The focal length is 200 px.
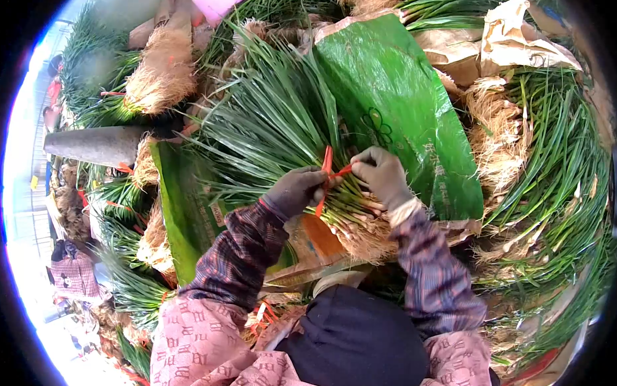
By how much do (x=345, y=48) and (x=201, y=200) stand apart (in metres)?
0.56

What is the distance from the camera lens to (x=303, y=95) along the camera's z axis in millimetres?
423

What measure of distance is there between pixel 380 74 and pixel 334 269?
0.49m

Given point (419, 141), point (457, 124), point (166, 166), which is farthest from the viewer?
point (166, 166)

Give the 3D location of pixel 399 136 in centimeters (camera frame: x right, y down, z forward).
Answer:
(18.7, -11.7, 37.9)

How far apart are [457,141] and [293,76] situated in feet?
1.26

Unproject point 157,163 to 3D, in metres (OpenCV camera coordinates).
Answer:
(-0.423, -0.081, 0.450)

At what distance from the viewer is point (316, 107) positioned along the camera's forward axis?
41.5cm

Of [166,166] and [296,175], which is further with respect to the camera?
[166,166]

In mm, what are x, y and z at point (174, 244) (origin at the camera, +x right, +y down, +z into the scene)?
(-345, 133, 432)

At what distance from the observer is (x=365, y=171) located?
0.34 m

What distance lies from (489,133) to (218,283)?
538 millimetres

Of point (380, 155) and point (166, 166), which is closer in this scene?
point (380, 155)

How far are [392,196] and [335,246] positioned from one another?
29.1 cm

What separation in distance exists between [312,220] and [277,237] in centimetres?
24.8

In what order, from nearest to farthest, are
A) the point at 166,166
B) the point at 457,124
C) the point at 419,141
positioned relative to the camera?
the point at 457,124
the point at 419,141
the point at 166,166

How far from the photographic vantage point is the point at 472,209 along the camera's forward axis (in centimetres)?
33.9

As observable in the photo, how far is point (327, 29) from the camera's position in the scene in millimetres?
351

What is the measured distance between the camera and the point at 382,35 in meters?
0.29

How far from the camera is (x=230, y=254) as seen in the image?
0.971 feet

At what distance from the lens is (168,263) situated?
449mm

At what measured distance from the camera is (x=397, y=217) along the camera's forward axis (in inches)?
11.52
